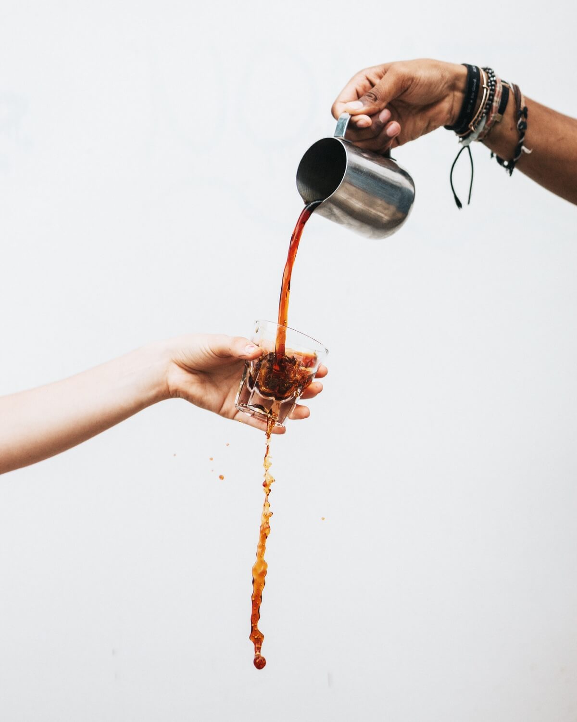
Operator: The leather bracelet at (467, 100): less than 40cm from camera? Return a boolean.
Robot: false
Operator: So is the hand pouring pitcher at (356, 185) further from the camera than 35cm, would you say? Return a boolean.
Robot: true
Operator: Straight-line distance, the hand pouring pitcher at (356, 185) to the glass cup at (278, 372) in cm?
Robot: ~16.7cm
